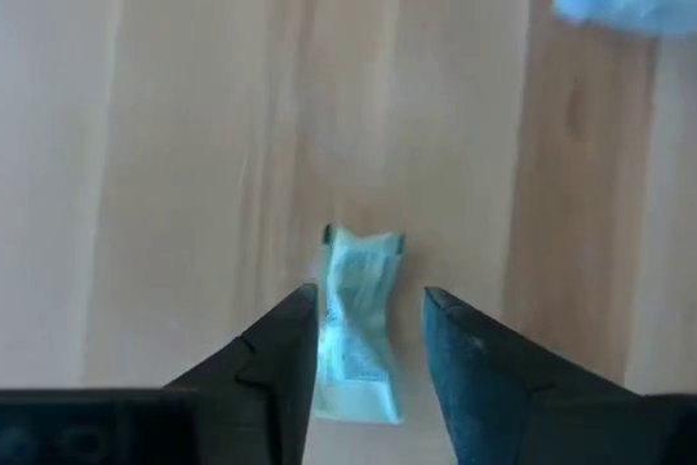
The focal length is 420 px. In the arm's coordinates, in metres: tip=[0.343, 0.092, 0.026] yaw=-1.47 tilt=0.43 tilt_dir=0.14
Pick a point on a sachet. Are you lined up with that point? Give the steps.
Sachet: at (355, 324)
Spot straight below the gripper: (372, 303)
Gap right in the image ≈ -0.006 m
Gap up in the image ≈ -0.006 m
Image right, in the arm's axes = (cos(yaw), sin(yaw)) = (cos(-1.47), sin(-1.47)) = (0.101, -0.995)
Image up, in the arm's axes = (-sin(yaw), cos(yaw)) = (0.995, 0.101)
Move = gap right × image right + gap up × image up = -0.006 × (0.101, -0.995) + (-0.006) × (0.995, 0.101) = (-0.007, 0.005) m
Target = tip + move = (0.343, 0.092) + (-0.007, 0.005) = (0.336, 0.097) m
Length of the move = √((-0.007)² + 0.005²) = 0.009 m
Lined up (within 0.02 m)? 0.009 < 0.02, so yes
